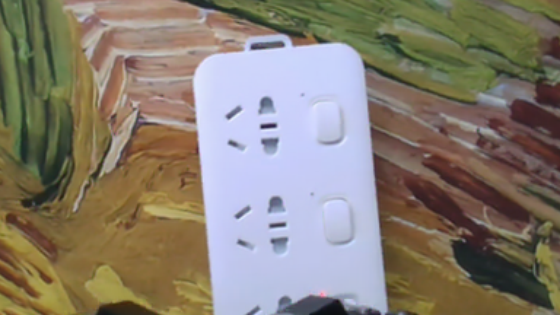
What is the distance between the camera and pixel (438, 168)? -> Depth: 31.2 cm.
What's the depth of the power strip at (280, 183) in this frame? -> Maybe 27.2 cm.
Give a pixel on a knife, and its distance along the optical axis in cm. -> I don't see the knife anywhere in the frame.
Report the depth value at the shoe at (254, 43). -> No shoe in view, so I can't say.
